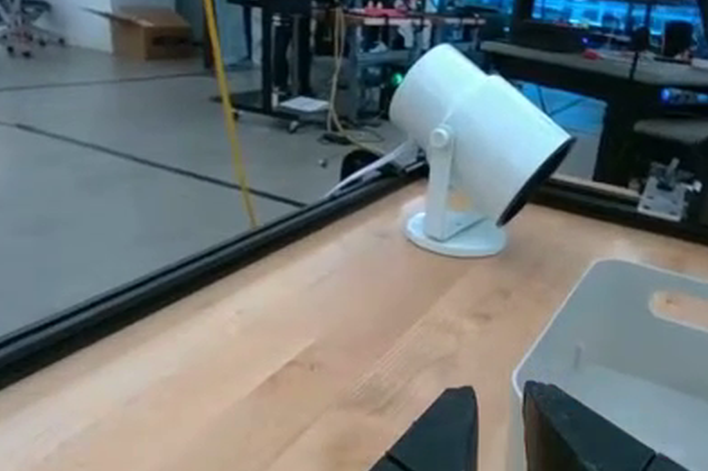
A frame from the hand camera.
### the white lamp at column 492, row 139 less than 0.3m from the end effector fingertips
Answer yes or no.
No

